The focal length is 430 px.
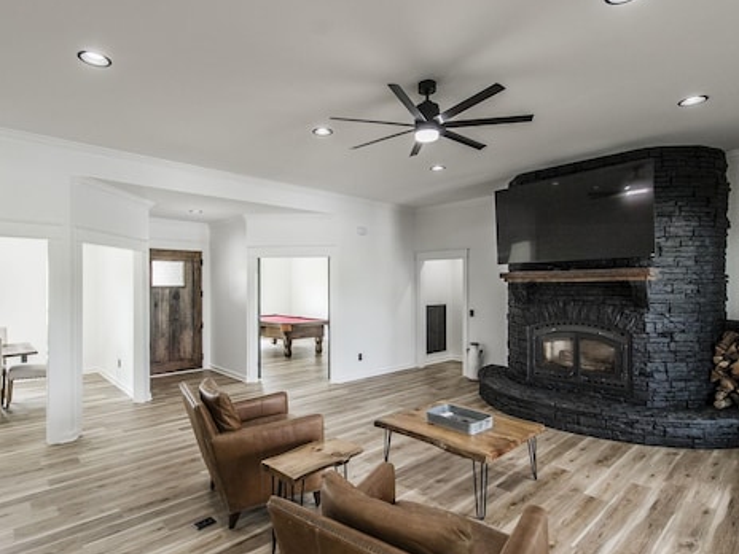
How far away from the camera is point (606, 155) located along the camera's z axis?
4.83 m

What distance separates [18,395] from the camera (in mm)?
5977

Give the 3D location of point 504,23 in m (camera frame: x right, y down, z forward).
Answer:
(0.71, -1.34, 2.29)

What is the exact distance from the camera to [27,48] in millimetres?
2470

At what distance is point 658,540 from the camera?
276 centimetres

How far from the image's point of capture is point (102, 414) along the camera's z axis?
518cm

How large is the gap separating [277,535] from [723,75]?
382cm

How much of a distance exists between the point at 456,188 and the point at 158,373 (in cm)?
565

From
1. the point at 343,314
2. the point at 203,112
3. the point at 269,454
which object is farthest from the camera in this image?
the point at 343,314

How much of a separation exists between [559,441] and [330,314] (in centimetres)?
373

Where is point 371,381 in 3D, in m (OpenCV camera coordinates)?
(0.03, 1.66, 6.99)

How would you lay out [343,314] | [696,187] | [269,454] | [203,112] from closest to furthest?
[269,454] → [203,112] → [696,187] → [343,314]

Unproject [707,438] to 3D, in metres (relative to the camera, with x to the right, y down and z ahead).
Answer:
(3.15, 1.50, 4.19)

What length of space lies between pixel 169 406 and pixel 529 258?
488cm

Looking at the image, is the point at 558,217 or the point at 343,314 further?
the point at 343,314

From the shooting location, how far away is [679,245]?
14.9 ft

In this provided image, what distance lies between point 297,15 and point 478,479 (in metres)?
3.50

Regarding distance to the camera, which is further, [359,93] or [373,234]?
[373,234]

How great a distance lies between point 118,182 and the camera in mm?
4541

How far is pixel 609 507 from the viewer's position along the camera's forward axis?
10.4 feet

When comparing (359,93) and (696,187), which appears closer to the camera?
(359,93)

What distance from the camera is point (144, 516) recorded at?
9.78 ft

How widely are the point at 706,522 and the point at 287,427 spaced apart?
2.84 m
